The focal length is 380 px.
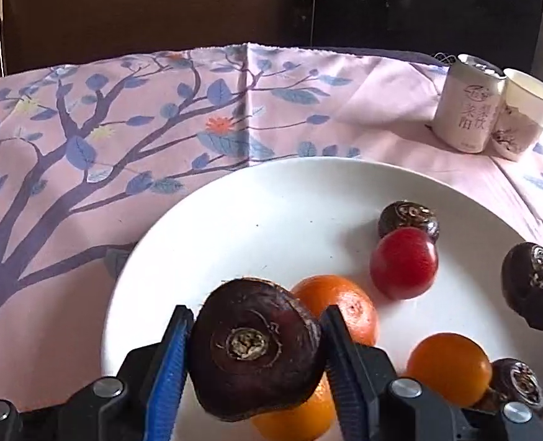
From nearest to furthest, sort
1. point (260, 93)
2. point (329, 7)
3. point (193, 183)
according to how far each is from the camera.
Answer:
point (193, 183) < point (260, 93) < point (329, 7)

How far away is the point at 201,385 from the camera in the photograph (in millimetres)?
99

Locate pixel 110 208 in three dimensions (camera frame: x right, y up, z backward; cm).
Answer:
(-11.0, 0.9, -24.6)

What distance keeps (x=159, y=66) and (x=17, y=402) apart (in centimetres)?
39.2

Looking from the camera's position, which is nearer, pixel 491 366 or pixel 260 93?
pixel 491 366

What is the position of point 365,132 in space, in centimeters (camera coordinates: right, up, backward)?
(9.0, 8.4, -35.3)

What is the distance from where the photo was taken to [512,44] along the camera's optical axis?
3.608ft

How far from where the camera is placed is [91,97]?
0.357m

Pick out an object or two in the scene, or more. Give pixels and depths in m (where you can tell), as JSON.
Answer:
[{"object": "red plum", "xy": [404, 262], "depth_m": 0.188}, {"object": "dark water chestnut", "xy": [255, 357]}, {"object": "white plate", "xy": [261, 211], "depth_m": 0.233}]

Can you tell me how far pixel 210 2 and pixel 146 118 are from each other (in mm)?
750

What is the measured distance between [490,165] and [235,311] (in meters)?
0.340

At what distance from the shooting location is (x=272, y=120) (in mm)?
348

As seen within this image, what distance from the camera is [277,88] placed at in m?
0.397

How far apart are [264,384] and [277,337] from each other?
14 millimetres

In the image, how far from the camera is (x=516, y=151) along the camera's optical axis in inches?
13.53

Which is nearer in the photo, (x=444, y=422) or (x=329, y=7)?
(x=444, y=422)

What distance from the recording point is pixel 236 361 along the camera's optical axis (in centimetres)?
10.0

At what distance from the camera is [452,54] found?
1095 mm
